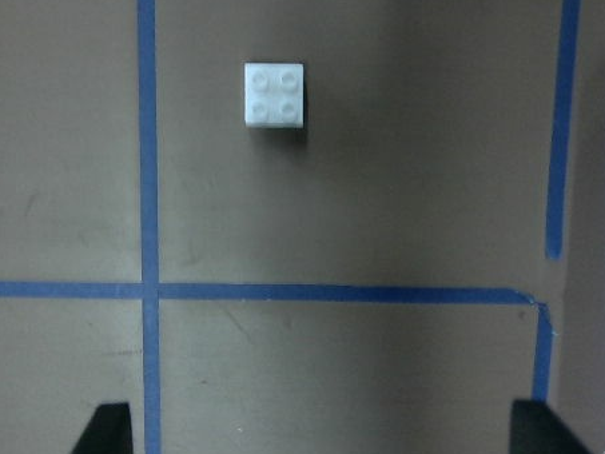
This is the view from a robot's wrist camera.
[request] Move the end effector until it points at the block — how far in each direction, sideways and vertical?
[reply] Move the gripper 15 mm left and 93 mm up.
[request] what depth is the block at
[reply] 340 mm or so.
